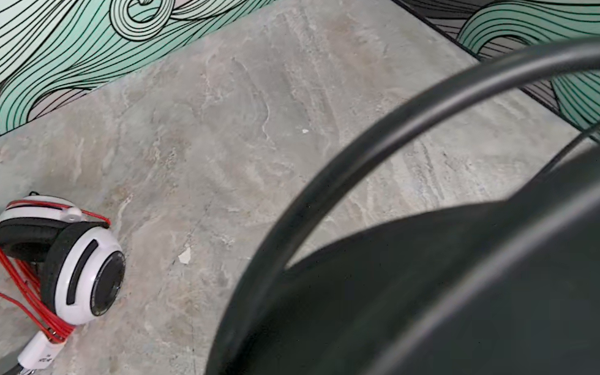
Is the separation between the point at (381,25) and the camera under 110 centimetres?
=> Yes.
Who's farther from the camera here, the point at (56,91) or the point at (461,38)?
=> The point at (461,38) sits farther back.
From this vantage point, how far off is the point at (288,258)? A rough figure will do.
=> It's 8 centimetres away.
what is distance between the point at (381,25) and the point at (425,197)
A rough figure will do.
=> That's roughly 33 centimetres.
How far into the scene is the point at (265,208), counting from the camera? A rough figure will do.
=> 54 centimetres from the camera.
Depth reading at the point at (213,166)? A rough figure will do.
=> That's 56 centimetres.
What's the camera depth reading for the point at (425,197)? A rough figure will do.
=> That's 59 centimetres.
Give me the direct distance from the point at (56,91) to the point at (213,166). A rough figure will do.
=> I'd say 28 centimetres.
